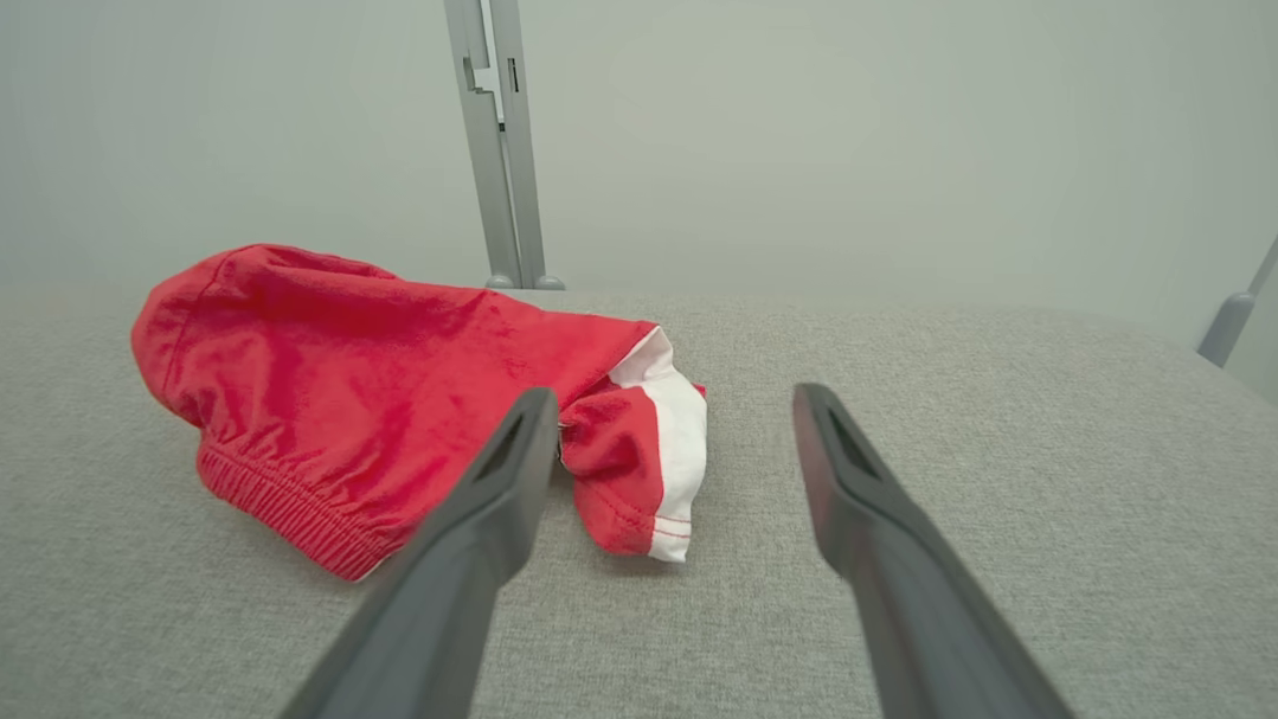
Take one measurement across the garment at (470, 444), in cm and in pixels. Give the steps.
Actual span ≈ 21.1 cm
Opposite edges: (143, 376), (695, 491)
Span in the image = √((695 - 143)² + (491 - 376)²) = 564 px
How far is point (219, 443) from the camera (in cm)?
21.2
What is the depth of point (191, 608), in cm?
20.9
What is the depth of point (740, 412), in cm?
30.7
